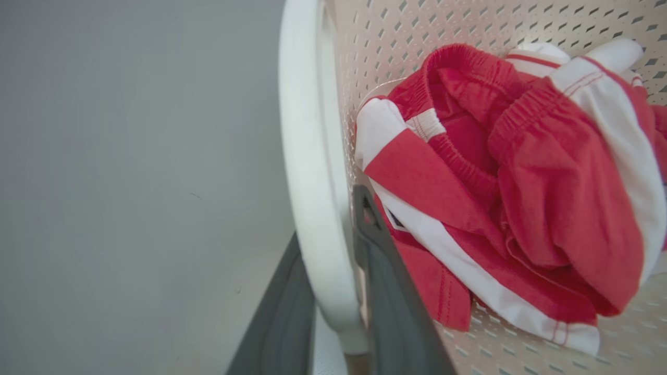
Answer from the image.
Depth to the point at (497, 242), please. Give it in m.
0.146 m
